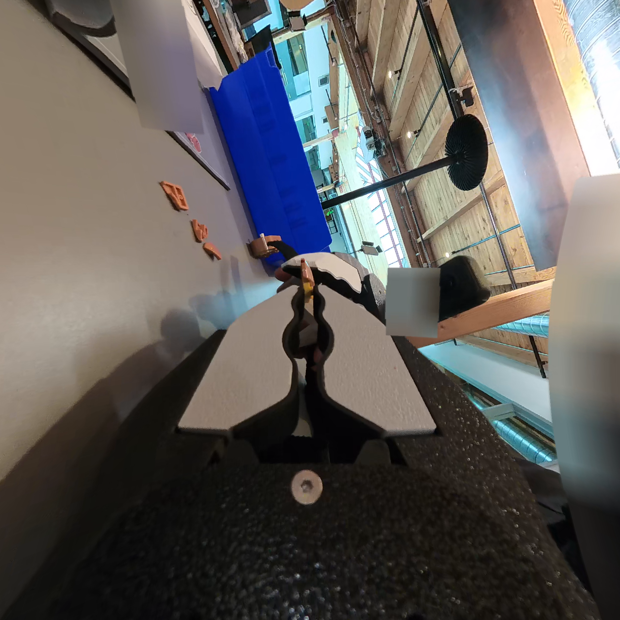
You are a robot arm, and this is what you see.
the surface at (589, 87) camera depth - 168.6 cm.
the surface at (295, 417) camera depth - 7.6 cm.
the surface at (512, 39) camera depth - 190.6 cm.
